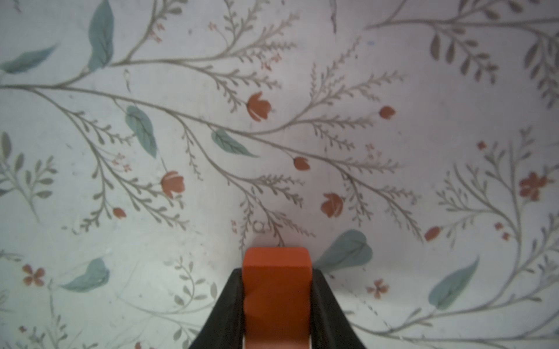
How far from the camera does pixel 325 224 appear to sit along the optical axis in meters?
0.097

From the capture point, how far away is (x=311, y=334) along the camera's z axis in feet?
0.285

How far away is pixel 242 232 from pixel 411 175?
0.086 m

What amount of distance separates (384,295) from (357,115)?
0.291 feet

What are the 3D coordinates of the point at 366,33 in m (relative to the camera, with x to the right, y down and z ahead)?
(0.039, -0.056, 0.085)

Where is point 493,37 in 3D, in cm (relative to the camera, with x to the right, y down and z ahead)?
(9.4, -5.4, 8.5)

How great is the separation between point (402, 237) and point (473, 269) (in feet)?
0.137

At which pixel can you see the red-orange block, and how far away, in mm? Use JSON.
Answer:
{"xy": [277, 302], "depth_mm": 86}

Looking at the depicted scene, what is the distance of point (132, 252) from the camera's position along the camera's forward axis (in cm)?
9.9

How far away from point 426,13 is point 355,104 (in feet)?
0.149

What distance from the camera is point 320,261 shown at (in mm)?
100

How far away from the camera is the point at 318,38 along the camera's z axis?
85 millimetres

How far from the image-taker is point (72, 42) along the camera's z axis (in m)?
0.085

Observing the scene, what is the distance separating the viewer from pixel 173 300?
10.3 centimetres

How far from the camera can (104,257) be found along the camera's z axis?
3.91 inches
